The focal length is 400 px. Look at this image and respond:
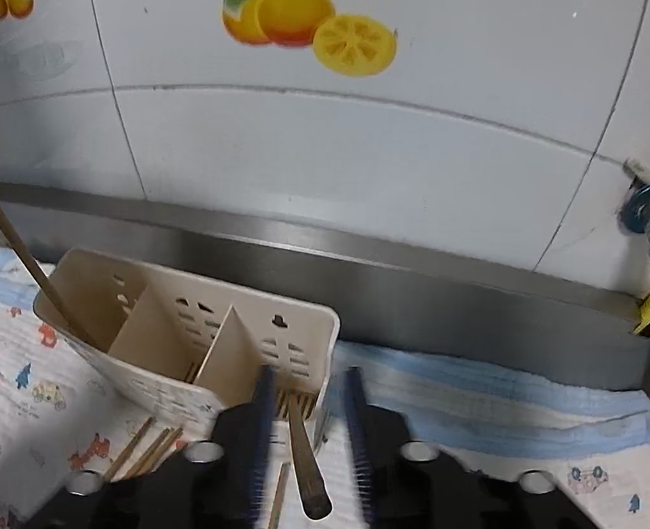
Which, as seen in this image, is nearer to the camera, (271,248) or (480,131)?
(480,131)

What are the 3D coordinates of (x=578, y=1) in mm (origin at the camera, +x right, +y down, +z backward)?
(131, -134, -136)

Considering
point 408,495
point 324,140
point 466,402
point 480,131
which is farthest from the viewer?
point 466,402

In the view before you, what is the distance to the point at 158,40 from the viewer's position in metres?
0.21

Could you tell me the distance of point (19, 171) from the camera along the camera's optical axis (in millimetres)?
331

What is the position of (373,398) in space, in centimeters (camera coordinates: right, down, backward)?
(4.2, 11.5, -32.4)

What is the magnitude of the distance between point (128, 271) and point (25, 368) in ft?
0.73

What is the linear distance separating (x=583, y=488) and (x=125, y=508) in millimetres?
374

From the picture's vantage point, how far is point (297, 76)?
21.4cm

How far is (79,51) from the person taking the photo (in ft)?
0.71

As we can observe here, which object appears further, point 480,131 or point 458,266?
point 458,266

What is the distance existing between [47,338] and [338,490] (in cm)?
33.4

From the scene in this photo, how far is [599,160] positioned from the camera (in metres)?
0.20

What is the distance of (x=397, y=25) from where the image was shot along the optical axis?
0.585ft

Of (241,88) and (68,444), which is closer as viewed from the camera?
(241,88)

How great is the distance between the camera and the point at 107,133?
274 mm

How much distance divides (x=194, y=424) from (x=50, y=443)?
163mm

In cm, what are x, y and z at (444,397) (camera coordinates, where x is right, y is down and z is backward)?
(10.7, 11.7, -32.6)

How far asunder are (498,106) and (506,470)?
28.1 cm

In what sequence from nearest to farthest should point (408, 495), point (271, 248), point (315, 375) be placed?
point (408, 495), point (315, 375), point (271, 248)

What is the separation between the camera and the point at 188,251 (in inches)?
12.42

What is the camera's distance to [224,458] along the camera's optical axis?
0.232 ft

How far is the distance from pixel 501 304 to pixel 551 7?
0.691ft
